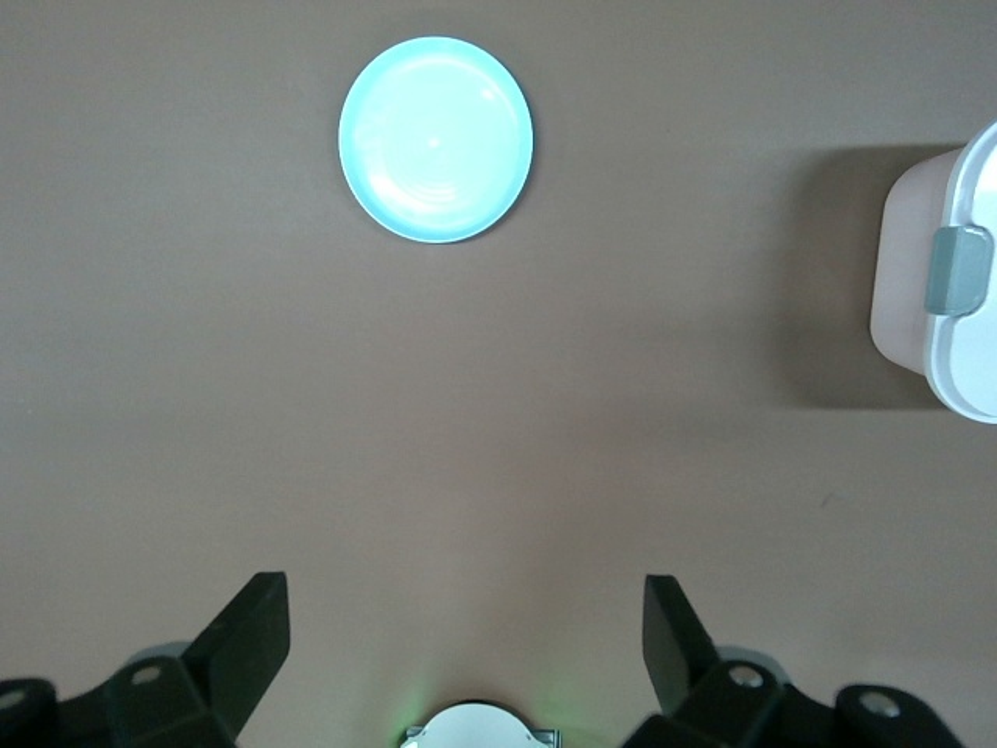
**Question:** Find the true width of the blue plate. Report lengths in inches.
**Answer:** approximately 7.3 inches

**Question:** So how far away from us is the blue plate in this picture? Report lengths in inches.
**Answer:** approximately 22.7 inches

